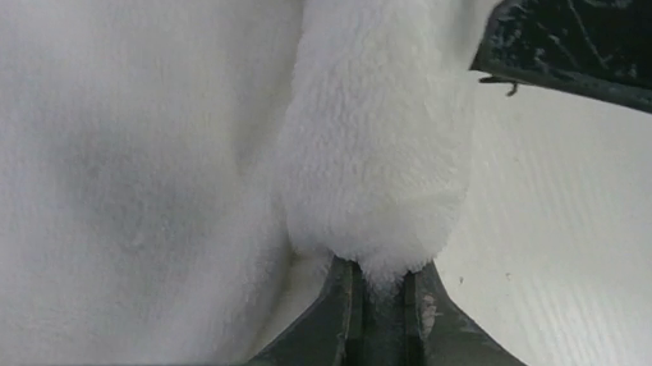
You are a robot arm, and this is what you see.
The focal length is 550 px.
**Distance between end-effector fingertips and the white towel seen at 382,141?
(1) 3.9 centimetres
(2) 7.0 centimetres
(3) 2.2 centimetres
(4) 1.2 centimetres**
(1)

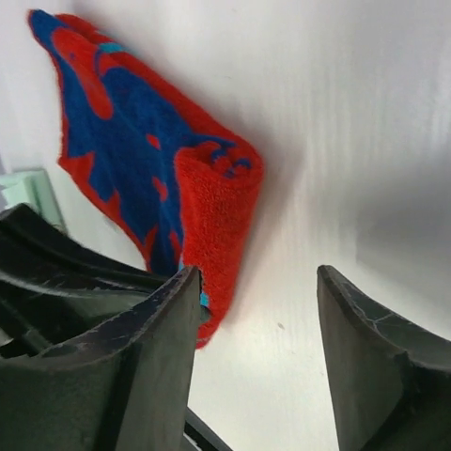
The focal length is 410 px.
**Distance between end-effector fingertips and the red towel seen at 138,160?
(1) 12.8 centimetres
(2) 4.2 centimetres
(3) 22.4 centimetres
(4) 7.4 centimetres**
(1)

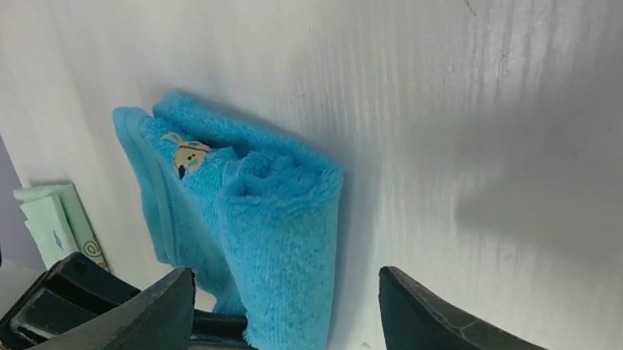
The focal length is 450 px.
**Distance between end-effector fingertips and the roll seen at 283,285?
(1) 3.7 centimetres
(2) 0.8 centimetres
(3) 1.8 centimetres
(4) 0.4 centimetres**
(1)

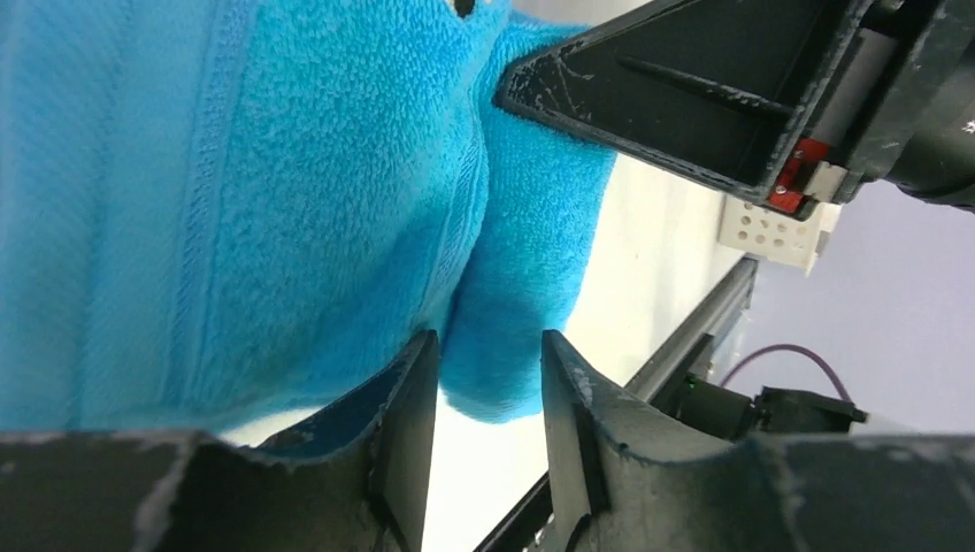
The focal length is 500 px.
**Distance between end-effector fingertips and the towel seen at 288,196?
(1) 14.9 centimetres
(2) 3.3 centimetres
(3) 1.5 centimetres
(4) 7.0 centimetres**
(4)

